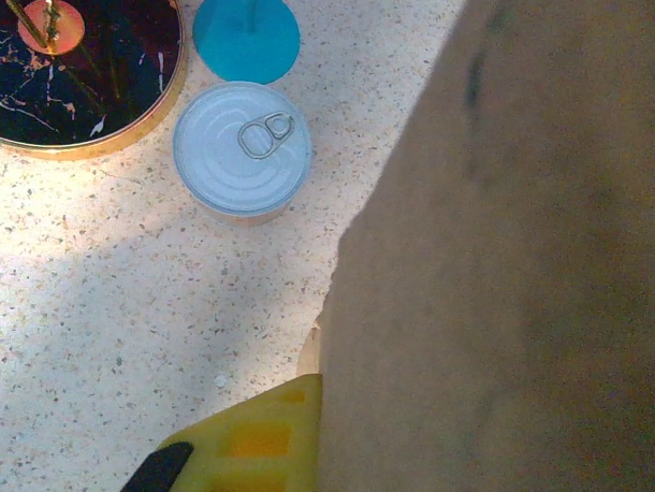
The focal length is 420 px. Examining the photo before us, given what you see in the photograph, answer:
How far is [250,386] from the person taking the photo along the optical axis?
277 millimetres

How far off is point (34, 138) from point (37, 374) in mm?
142

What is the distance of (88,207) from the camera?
0.265 meters

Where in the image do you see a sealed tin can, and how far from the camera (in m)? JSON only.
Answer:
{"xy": [242, 148], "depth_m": 0.228}

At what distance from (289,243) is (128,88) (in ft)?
0.461

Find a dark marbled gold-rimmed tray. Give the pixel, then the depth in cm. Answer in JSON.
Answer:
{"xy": [79, 68], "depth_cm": 25.2}

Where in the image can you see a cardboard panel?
(520,256)

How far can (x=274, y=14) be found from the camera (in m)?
0.298

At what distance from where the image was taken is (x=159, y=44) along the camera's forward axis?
10.35 inches

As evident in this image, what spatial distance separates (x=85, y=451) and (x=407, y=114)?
1.031 feet

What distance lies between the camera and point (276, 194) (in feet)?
0.753

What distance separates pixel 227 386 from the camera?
27.4cm

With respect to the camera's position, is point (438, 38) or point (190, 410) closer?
point (190, 410)

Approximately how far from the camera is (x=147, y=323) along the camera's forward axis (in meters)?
0.267

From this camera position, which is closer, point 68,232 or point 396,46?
point 68,232

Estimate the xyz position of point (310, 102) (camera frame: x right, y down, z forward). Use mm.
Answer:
(-12, -104, 302)

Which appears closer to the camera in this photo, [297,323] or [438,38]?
[297,323]

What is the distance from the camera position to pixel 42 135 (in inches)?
9.60

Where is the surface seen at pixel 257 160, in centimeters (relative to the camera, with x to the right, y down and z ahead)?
(-3.9, -4.7, 23.0)

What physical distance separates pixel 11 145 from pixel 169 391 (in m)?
0.175
